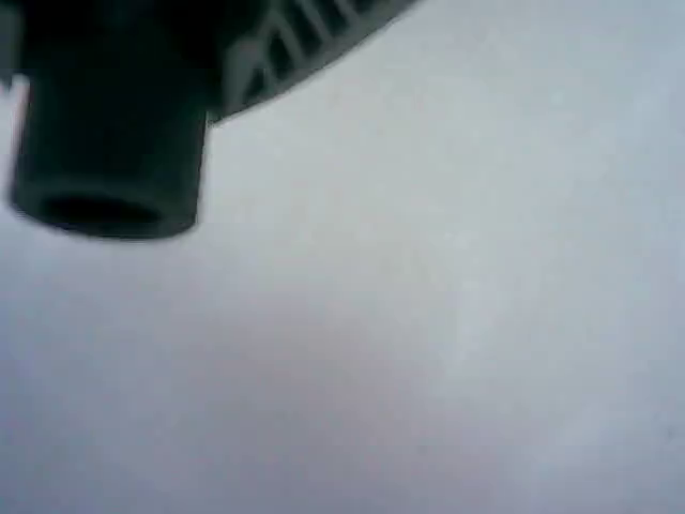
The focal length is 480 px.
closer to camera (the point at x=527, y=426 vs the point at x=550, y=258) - the point at x=550, y=258
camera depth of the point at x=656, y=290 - 174mm
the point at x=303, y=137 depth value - 159mm
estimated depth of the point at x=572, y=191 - 162mm
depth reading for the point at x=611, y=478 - 205mm
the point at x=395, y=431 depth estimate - 200mm
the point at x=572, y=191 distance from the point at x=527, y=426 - 97mm
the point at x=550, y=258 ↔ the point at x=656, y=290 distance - 41mm
